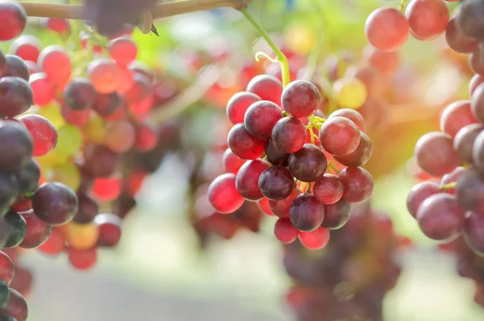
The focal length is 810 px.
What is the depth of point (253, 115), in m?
0.42
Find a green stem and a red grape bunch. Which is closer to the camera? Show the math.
Green stem: at (272, 46), depth ≈ 45.9 cm
Red grape bunch: at (293, 160), depth ≈ 41.5 cm
Comparison: 41.5 < 45.9
Closer to the camera: red grape bunch
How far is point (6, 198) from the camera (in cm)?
37.9
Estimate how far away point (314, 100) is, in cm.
41.6
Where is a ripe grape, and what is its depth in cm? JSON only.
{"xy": [440, 217], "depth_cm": 40.6}
